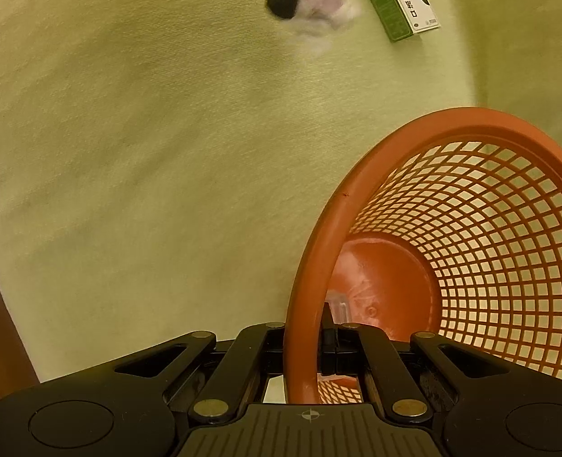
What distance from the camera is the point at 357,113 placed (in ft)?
0.836

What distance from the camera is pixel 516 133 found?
0.335 feet

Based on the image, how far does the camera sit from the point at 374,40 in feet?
0.830

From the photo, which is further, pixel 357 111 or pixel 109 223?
pixel 357 111

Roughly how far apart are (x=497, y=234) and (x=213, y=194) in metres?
0.174

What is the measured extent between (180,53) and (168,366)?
19.2cm

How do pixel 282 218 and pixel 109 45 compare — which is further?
pixel 282 218

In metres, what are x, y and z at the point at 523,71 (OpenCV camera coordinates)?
(0.255, -0.172, 0.264)

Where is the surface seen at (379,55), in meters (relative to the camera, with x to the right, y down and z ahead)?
(0.083, -0.153, 0.259)

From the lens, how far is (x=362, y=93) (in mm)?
255

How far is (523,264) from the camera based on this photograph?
5.98 inches

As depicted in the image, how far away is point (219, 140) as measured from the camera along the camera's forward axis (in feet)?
0.690

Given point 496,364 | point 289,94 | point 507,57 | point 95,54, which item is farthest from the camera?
point 507,57

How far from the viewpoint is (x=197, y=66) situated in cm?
19.6

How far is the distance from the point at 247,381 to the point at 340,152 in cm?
21.4

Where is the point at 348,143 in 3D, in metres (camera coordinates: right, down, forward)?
(0.052, -0.067, 0.254)

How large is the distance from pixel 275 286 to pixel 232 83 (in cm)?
14.5

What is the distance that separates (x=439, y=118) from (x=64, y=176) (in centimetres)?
19.8

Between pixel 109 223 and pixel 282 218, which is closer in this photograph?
pixel 109 223

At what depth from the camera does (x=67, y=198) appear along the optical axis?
0.571 ft

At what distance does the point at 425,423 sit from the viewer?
4.7 cm

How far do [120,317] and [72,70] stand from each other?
15.9cm

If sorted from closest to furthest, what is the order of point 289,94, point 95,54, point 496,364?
point 496,364, point 95,54, point 289,94
